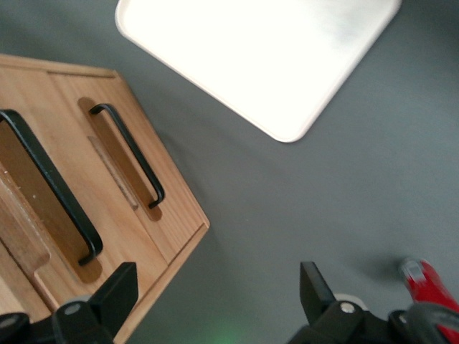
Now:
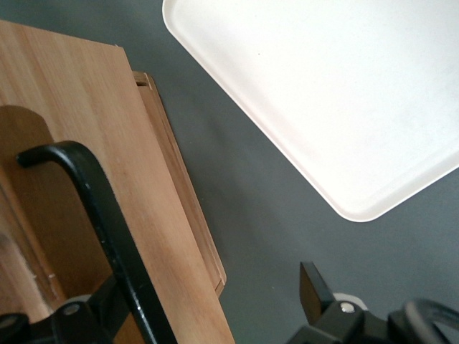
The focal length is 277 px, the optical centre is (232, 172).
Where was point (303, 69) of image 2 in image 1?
[225, 39]
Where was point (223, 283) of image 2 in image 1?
[206, 226]
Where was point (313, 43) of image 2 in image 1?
[226, 19]
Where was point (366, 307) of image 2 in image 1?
[321, 215]
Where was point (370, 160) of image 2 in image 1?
[288, 93]
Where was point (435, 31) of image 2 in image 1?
out of view
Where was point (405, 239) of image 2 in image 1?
[331, 148]
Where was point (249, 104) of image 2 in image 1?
[193, 74]
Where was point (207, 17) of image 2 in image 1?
[150, 18]
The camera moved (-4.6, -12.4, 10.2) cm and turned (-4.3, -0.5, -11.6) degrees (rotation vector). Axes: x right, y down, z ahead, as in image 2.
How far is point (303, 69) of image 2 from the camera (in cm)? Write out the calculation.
Same point in image 1: (225, 39)
Lens distortion: small
Corrected for the turn = (225, 39) rotated by (4.3, 0.5, 11.6) degrees = (257, 14)
Parallax in y = 14 − 69 = -55 px
Pixels from centre = 14 − 172 = -158 px
Depth = (focal length × move down − pixels from centre × move ahead) ÷ parallax = (277 × (-12.4) − (-158) × 10.2) ÷ (-55) = (-3434.8 − (-1611.6)) ÷ (-55) = -1823.2 ÷ (-55) = 33.1 cm
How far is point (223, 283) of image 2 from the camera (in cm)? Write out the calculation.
Same point in image 1: (206, 226)
Lens distortion: small
Corrected for the turn = (206, 226) rotated by (4.3, 0.5, 11.6) degrees = (201, 199)
Parallax in y = 199 − 283 = -84 px
Pixels from centre = 199 − 172 = 27 px
Depth = (focal length × move down − pixels from centre × move ahead) ÷ parallax = (277 × (-12.4) − 27 × 10.2) ÷ (-84) = (-3434.8 − 275.4) ÷ (-84) = -3710.2 ÷ (-84) = 44.2 cm
